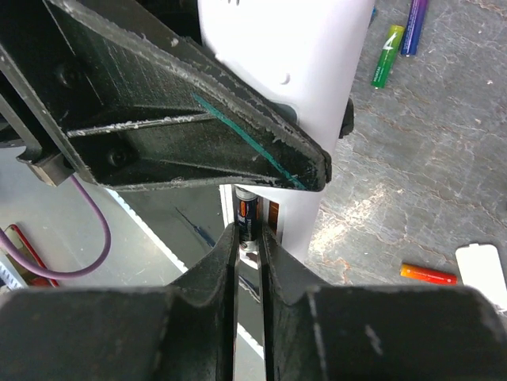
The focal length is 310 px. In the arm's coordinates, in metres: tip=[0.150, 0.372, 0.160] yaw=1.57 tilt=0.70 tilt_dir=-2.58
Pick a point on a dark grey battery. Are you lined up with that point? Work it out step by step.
Dark grey battery: pixel (247, 198)
Going straight down, the gripper lands at: (247, 228)
Gap right in the image ~ 0.006 m
Gap up in the image ~ 0.020 m
Image right, in the arm's axes = (cos(yaw), sin(yaw)) = (cos(1.57), sin(1.57)) = (0.001, 1.000)
Image up, in the arm's axes = (-sin(yaw), cos(yaw)) = (-1.000, 0.001)
Move = gap right * image right + gap up * image up = 0.006 * (0.001, 1.000) + 0.020 * (-1.000, 0.001) = (-0.020, 0.006) m
Target = tip + move = (0.150, 0.372) + (-0.020, 0.006) = (0.130, 0.378) m
Distance to move = sqrt((-0.020)**2 + 0.006**2) = 0.021 m
Lined up (within 0.02 m)? 0.021 >= 0.02, so no
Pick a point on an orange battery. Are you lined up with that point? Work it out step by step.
Orange battery: pixel (410, 271)
Going straight down, the gripper lands at: (247, 228)
Gap right in the image ~ 0.089 m
Gap up in the image ~ -0.085 m
Image right, in the arm's axes = (cos(yaw), sin(yaw)) = (cos(1.57), sin(1.57)) = (0.001, 1.000)
Image up, in the arm's axes = (-sin(yaw), cos(yaw)) = (-1.000, 0.001)
Move = gap right * image right + gap up * image up = 0.089 * (0.001, 1.000) + (-0.085) * (-1.000, 0.001) = (0.085, 0.089) m
Target = tip + move = (0.150, 0.372) + (0.085, 0.089) = (0.235, 0.461) m
Distance to move = sqrt(0.085**2 + 0.089**2) = 0.123 m
Lined up (within 0.02 m)? 0.123 >= 0.02, so no
